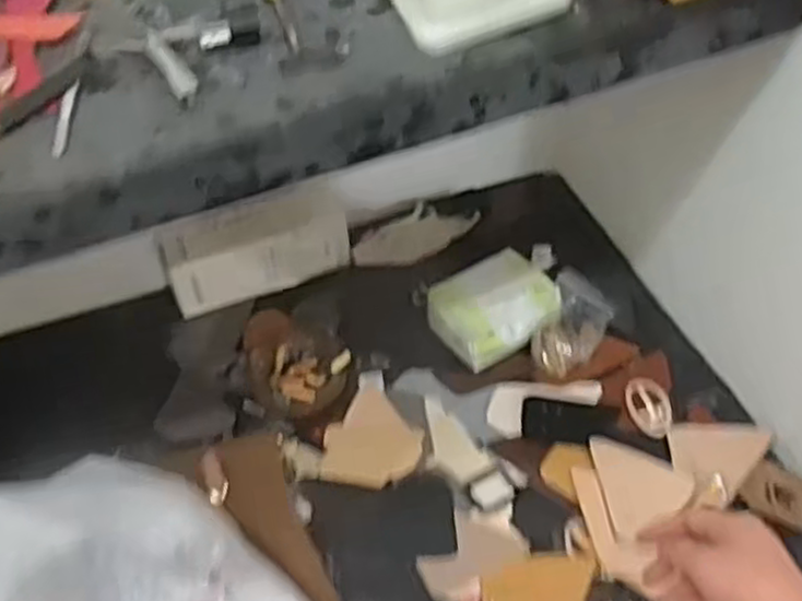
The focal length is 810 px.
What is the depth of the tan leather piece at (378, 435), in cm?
83.8
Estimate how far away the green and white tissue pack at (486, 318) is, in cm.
88.1
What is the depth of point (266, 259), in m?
0.910
